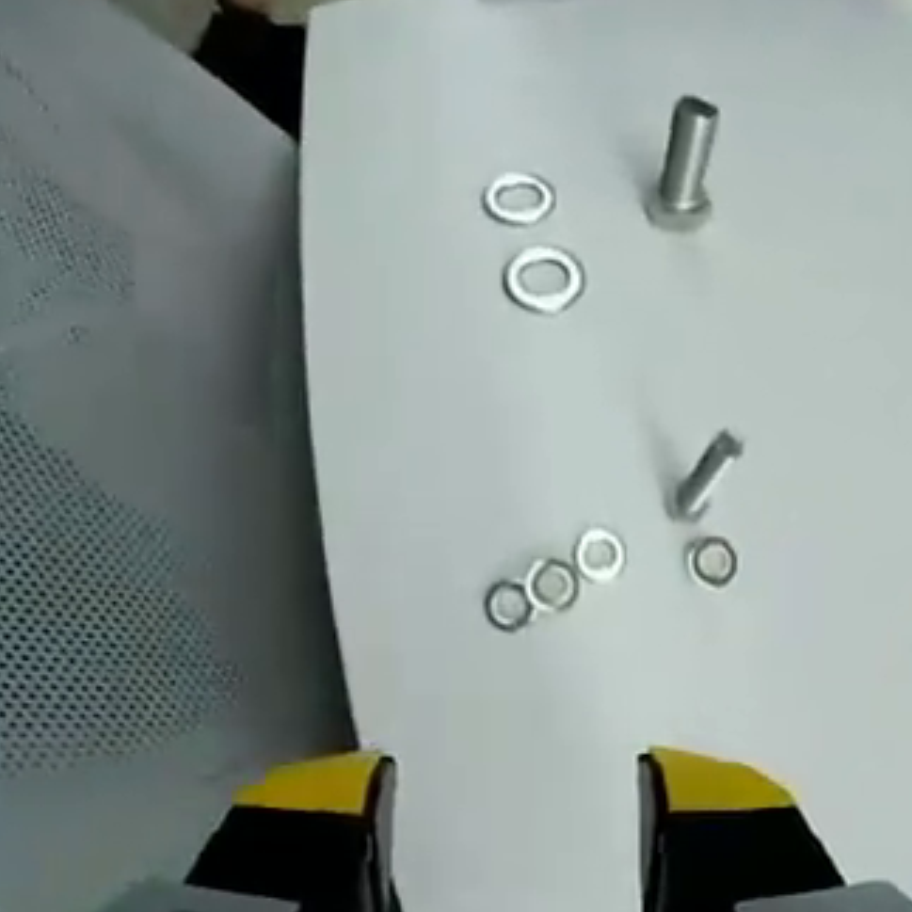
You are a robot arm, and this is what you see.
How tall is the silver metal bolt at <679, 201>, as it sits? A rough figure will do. 7cm
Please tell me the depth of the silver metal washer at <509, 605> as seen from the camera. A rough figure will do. 21cm
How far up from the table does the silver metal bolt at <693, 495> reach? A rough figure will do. 6cm
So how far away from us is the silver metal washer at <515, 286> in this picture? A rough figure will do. 25cm
